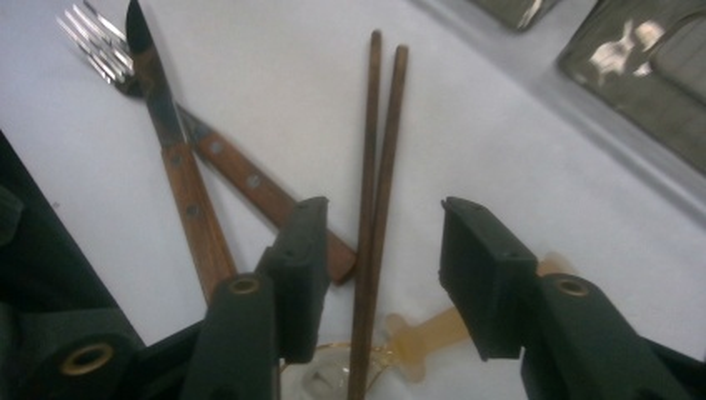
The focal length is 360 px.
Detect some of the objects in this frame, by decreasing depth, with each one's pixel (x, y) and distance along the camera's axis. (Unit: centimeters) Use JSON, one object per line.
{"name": "fork with wooden handle", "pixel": [104, 44], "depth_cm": 19.9}
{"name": "brown wooden chopstick", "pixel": [375, 207], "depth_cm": 17.3}
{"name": "knife with wooden handle", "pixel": [262, 190], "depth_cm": 16.5}
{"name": "knife with wooden handle", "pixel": [213, 264], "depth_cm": 15.4}
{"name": "clear plastic spoon", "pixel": [325, 377], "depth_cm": 14.7}

